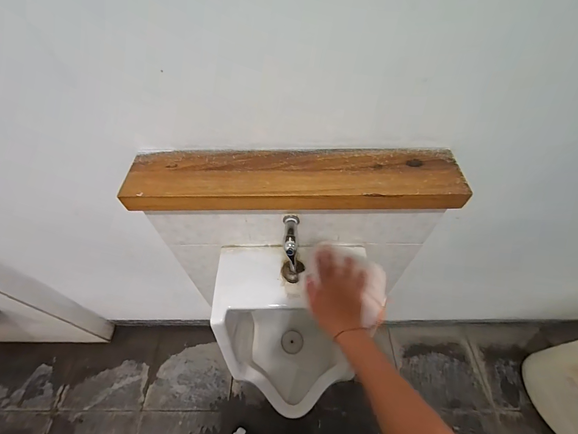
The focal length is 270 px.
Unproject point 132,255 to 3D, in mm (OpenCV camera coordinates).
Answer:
(-755, 185, 1324)

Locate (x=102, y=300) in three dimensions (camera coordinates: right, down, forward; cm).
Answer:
(-88.7, 39.7, 130.8)

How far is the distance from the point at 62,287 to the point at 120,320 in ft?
1.17

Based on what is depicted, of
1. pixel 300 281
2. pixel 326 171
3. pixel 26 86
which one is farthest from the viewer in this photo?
pixel 26 86

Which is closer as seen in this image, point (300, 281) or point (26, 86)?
point (300, 281)

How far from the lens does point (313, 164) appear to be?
1.641 ft

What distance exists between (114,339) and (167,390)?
0.40m

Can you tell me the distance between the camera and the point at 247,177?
1.569 feet

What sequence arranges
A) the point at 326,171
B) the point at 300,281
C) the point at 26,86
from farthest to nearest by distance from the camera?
the point at 26,86 → the point at 300,281 → the point at 326,171

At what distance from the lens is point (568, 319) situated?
4.364 feet

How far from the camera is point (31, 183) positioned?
0.90 m

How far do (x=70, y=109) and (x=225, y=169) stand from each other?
0.78 metres

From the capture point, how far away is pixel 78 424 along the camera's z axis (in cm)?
125.0

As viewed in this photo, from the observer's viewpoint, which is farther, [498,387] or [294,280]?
[498,387]

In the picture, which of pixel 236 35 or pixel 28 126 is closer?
pixel 236 35

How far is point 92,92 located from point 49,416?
1.45 meters

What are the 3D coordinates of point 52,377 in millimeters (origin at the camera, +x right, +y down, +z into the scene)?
(-1159, 785, 1344)

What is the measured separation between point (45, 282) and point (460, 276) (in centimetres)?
172.1

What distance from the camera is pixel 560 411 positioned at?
1.10m

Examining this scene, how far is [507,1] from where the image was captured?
1.11 meters

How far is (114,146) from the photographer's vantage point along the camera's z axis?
1.07 m

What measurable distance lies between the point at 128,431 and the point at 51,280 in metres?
0.75

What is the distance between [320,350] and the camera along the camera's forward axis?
0.94 meters
